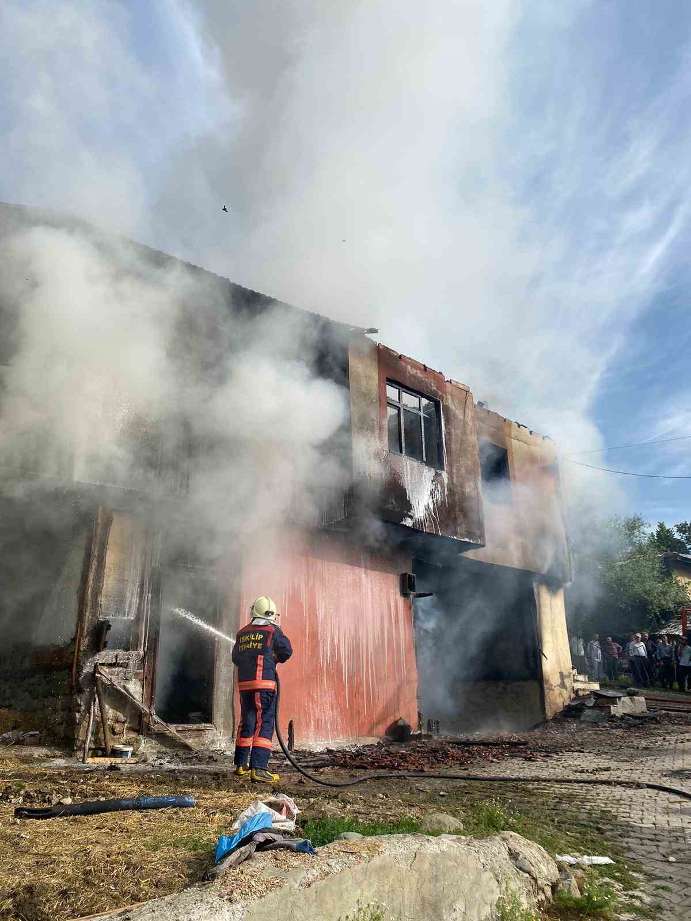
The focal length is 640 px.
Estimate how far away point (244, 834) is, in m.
2.945
